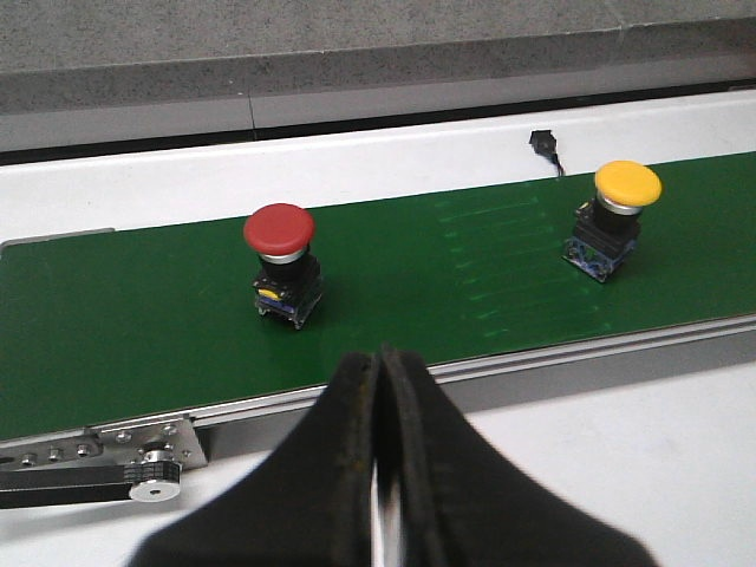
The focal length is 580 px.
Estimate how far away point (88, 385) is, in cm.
33.5
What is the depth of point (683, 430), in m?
0.398
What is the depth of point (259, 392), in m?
0.335
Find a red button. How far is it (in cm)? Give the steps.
Position in the image: (279, 229)
Edge pixels: (243, 229), (313, 229)
Size in pixels = 313 - 243 = 70 px
True size ≈ 3.7 cm
Distance = focal length * true size / size in pixels = 580 * 3.7 / 70 = 30.7 cm
